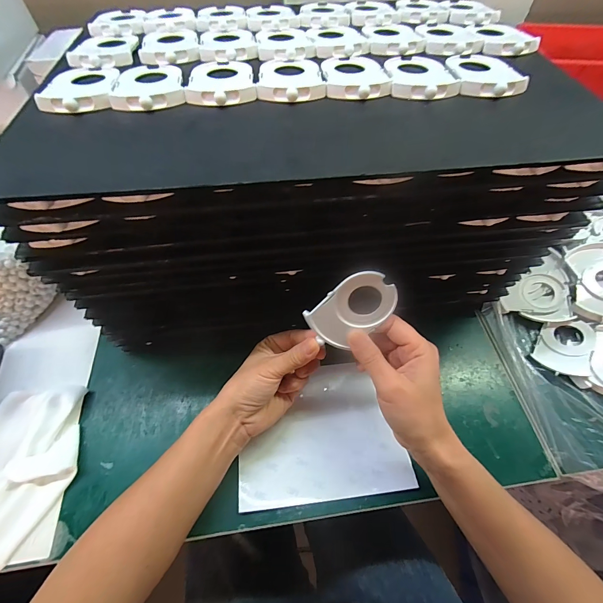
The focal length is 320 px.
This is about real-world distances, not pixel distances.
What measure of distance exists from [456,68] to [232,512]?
47.2cm

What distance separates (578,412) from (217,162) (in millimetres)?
450

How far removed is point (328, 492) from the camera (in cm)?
31.8

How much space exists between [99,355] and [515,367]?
1.675ft

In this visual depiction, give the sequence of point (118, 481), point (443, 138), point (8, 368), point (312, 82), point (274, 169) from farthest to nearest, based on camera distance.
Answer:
point (8, 368) → point (118, 481) → point (312, 82) → point (443, 138) → point (274, 169)

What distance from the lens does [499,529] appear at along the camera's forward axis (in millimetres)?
256

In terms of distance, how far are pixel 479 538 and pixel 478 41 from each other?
0.466 meters

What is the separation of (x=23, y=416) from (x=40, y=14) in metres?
1.777

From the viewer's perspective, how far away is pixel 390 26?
36.4cm

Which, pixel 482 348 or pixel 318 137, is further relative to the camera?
pixel 482 348

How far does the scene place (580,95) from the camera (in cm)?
28.1

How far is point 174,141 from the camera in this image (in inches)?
9.66

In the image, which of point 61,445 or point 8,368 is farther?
point 8,368

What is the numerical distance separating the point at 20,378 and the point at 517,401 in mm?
582

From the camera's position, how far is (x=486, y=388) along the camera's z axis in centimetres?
37.5

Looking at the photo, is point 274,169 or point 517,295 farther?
point 517,295

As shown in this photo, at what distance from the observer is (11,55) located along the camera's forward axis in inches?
21.51

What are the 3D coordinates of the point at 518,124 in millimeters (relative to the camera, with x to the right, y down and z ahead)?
(177, -144, 260)

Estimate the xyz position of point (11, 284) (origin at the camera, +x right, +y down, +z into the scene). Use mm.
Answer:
(-339, -19, 372)

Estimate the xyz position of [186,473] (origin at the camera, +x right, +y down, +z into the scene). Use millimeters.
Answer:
(-100, 150, 278)

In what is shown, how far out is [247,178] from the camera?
215mm

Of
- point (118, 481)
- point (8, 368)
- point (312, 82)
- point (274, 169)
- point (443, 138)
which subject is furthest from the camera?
point (8, 368)

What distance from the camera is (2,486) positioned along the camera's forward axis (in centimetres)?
31.0
